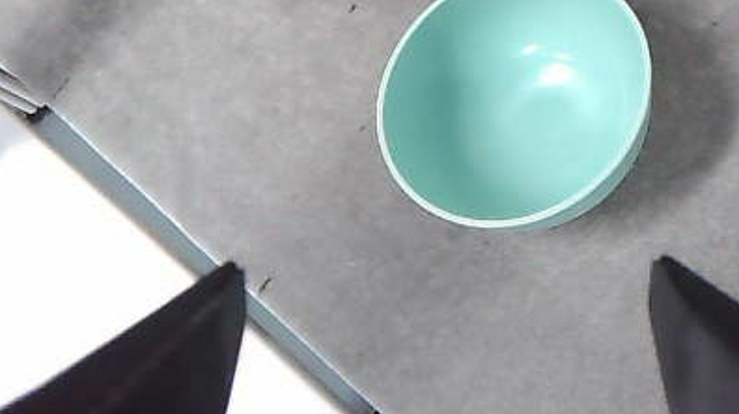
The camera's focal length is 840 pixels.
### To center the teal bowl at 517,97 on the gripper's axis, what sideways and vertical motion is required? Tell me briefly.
It's 0.035 meters right and 0.077 meters down.

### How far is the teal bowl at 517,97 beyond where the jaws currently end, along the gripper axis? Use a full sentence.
The approach depth from the fingertips to the teal bowl at 517,97 is about 0.263 meters.

